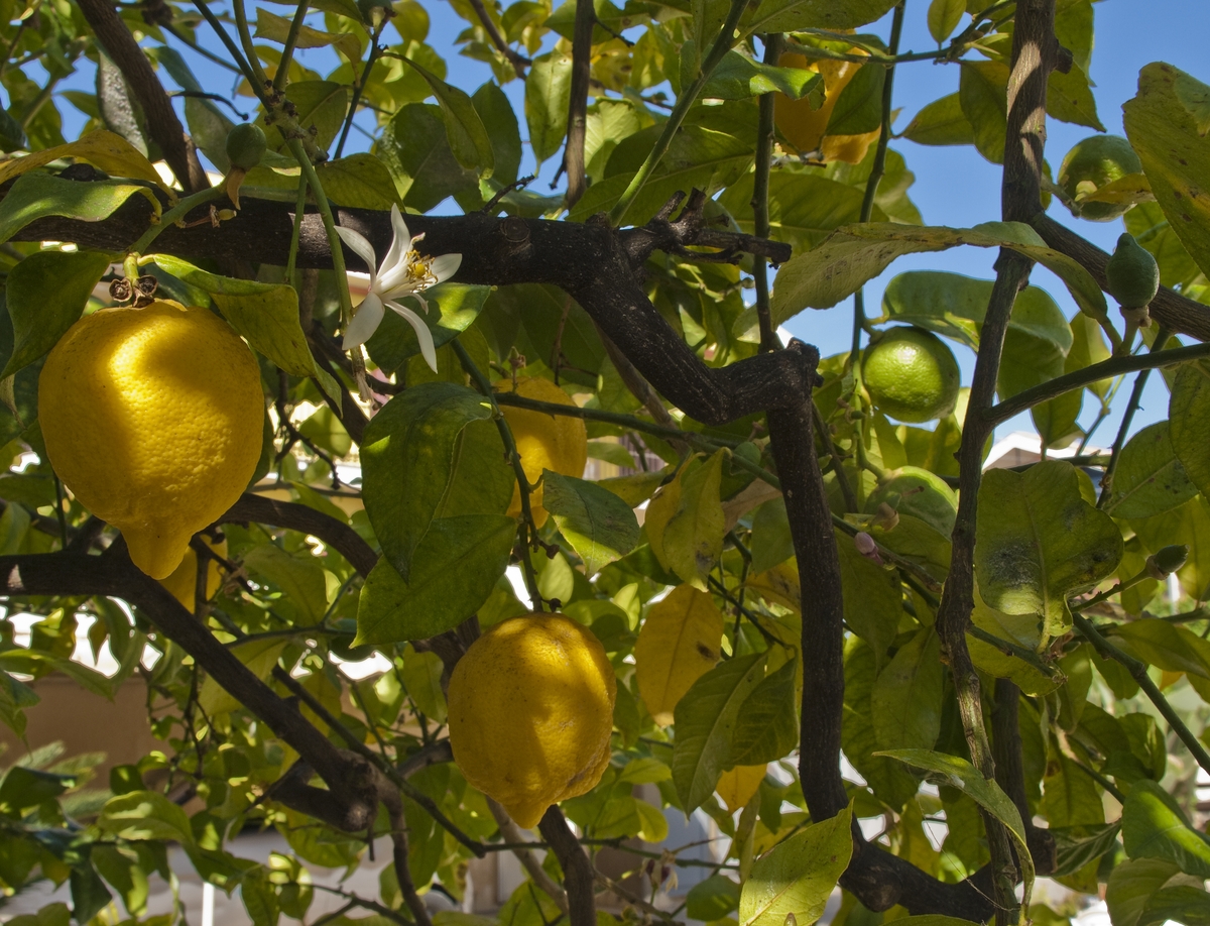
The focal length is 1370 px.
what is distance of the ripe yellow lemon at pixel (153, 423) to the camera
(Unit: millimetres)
432
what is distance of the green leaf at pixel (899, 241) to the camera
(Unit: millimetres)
482
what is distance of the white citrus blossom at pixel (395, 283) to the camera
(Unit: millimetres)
478
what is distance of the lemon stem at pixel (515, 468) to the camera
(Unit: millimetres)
531
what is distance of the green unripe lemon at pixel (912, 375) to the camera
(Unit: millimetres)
702
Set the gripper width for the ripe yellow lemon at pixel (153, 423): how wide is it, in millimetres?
84
